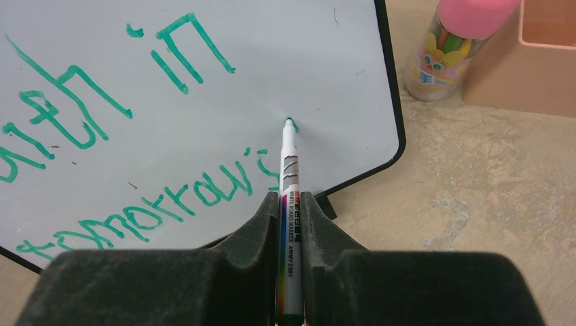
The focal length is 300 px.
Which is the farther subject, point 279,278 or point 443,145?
point 443,145

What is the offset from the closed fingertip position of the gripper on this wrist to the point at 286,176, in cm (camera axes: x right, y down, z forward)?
(-0.2, -1.1, 0.2)

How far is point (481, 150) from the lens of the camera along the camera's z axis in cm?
26.3

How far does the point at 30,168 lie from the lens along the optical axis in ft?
0.570

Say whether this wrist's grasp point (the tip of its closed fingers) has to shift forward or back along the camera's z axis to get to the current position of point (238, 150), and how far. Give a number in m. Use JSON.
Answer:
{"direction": "forward", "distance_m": 0.041}

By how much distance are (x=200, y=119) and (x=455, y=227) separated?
0.223m

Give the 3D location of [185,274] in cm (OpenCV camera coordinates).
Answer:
(-1.2, 1.2, 3.3)

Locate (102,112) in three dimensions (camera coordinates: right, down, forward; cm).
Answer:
(-10.6, -3.1, 16.2)

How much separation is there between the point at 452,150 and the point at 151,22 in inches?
9.96

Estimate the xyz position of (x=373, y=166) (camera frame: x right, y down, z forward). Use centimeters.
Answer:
(5.9, -0.2, 21.6)

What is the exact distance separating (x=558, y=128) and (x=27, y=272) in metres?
0.518

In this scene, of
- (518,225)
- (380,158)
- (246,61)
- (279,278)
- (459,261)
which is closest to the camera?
(459,261)

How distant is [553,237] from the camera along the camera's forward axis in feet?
0.786

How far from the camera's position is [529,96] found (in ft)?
0.791

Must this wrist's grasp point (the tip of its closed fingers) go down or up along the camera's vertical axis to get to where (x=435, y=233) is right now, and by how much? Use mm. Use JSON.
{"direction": "down", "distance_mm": 41}

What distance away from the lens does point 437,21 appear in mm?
198

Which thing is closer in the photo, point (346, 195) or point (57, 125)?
point (57, 125)

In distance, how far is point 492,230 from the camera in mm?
246

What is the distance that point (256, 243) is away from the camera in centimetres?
8.4

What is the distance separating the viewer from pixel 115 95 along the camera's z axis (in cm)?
15.8

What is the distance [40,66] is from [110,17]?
44 millimetres

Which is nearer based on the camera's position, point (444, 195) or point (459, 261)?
point (459, 261)

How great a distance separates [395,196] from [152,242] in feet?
0.673

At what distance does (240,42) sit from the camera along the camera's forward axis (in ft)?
0.500

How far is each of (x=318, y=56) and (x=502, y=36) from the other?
147mm

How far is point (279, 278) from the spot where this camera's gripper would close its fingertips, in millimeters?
56

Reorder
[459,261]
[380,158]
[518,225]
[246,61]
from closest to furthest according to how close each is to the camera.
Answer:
[459,261] < [246,61] < [380,158] < [518,225]
